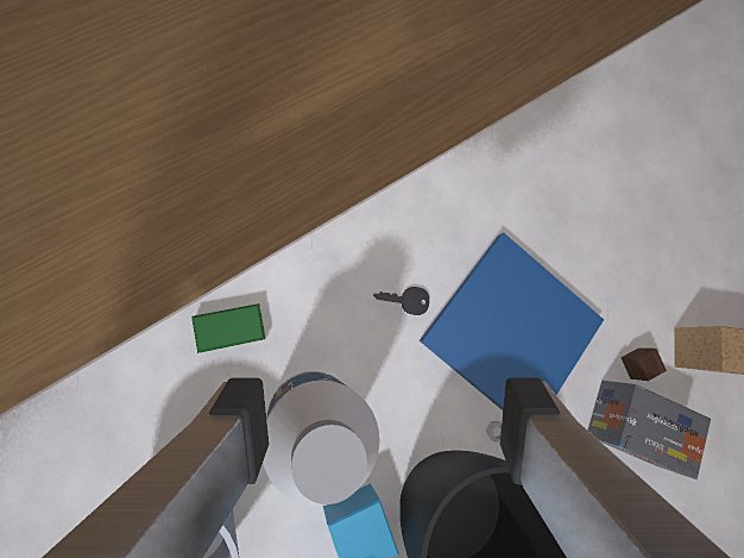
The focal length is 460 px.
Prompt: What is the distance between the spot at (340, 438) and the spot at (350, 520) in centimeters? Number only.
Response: 12

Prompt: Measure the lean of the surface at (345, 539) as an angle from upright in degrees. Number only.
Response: 90

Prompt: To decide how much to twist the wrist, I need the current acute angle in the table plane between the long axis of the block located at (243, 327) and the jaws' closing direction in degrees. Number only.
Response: 12

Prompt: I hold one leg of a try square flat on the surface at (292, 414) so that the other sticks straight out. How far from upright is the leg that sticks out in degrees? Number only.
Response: 59

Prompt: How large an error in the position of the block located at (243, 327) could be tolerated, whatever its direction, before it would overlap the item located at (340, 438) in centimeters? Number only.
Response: 3

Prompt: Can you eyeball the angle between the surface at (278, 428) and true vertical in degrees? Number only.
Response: 31

